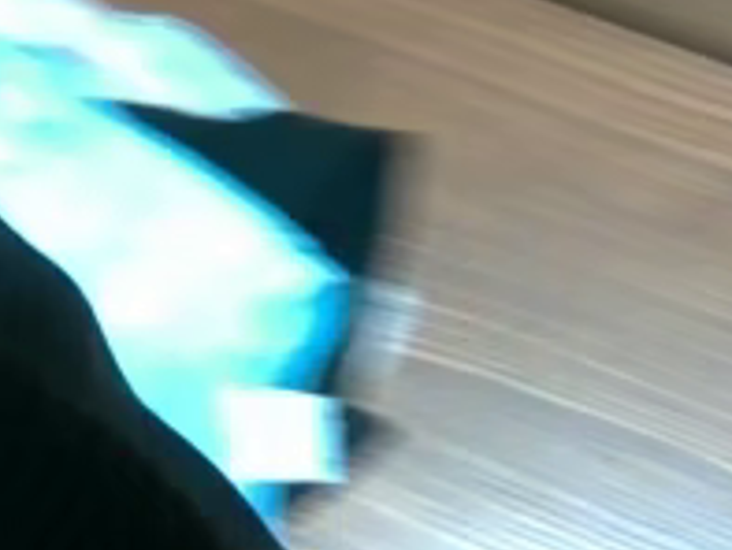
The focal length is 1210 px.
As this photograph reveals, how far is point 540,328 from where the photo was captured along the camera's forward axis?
0.509 meters

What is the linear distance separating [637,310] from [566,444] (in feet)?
0.208

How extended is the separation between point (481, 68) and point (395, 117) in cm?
4.3

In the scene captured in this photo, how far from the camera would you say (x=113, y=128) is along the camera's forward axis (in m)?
0.363

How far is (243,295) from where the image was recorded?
0.358m

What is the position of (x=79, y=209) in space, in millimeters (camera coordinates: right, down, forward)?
(-83, -19, 346)

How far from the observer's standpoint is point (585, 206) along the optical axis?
20.87 inches

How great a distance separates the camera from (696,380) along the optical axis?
507 mm

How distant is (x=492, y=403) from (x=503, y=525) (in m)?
0.049

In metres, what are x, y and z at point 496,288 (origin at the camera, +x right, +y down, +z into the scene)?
(0.050, 0.006, 0.513)

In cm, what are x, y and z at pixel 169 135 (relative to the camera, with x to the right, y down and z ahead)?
(-6.2, -4.4, 38.1)

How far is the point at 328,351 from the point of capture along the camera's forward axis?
384 mm

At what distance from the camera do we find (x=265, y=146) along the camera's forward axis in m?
0.398

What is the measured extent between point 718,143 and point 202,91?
0.717ft

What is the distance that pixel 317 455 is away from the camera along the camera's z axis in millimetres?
363

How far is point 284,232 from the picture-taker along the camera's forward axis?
37.8 cm
